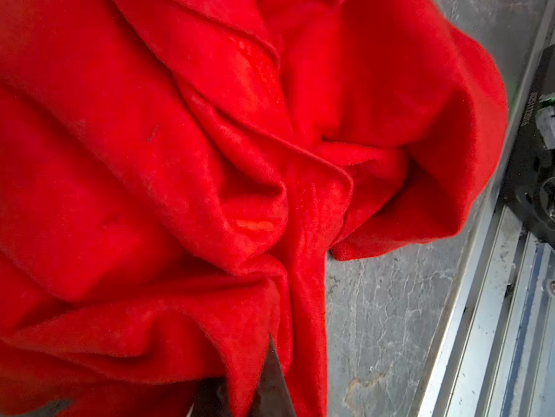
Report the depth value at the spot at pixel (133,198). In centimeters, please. roughly 7.5 centimeters
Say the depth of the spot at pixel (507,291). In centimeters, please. roughly 25.1 centimeters
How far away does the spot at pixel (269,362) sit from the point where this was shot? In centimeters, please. roughly 7.5 centimeters
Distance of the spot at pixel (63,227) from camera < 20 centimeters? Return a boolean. true
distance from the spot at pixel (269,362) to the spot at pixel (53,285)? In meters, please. roughly 0.055 meters
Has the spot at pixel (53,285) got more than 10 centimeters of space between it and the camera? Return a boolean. false
